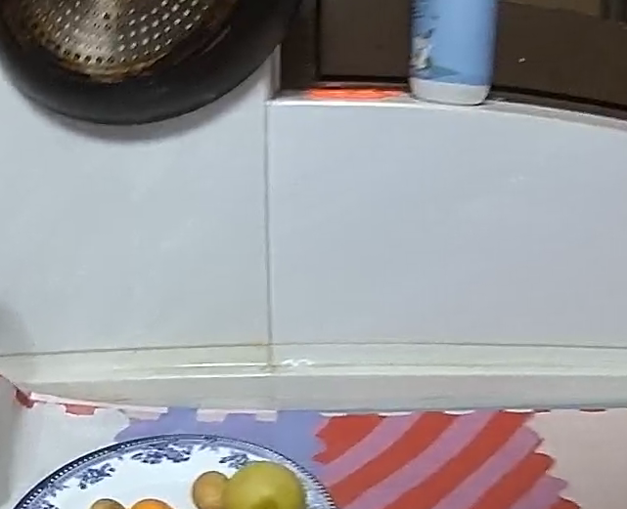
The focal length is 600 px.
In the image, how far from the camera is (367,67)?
470mm

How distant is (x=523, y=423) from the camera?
445 millimetres

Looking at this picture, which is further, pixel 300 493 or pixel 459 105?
pixel 459 105

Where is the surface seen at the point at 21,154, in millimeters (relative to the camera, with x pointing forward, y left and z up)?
(415, 217, 87)

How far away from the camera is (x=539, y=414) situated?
0.45m

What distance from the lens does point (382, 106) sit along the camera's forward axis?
1.351 ft

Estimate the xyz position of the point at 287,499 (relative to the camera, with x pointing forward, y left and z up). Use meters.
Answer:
(0.321, 0.016, -0.138)

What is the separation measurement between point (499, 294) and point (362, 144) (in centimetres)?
15.7

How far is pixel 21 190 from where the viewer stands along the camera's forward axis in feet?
1.39

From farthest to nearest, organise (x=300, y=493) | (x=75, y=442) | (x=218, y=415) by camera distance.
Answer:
(x=218, y=415), (x=75, y=442), (x=300, y=493)

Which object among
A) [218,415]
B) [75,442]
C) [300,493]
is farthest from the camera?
[218,415]

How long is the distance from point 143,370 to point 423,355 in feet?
0.73

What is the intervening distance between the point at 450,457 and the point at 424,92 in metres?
0.27

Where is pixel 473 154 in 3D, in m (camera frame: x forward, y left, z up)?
(0.421, -0.112, 0.075)

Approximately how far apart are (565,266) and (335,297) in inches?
7.21

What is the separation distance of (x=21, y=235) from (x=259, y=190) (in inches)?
7.44

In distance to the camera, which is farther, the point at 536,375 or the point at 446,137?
the point at 536,375

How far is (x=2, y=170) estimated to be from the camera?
417mm

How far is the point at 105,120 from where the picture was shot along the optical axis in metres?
0.40

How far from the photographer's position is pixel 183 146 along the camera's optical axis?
418 mm

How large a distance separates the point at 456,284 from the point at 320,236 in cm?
11.0

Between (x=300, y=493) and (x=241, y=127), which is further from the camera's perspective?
(x=241, y=127)

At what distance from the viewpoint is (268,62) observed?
1.331ft
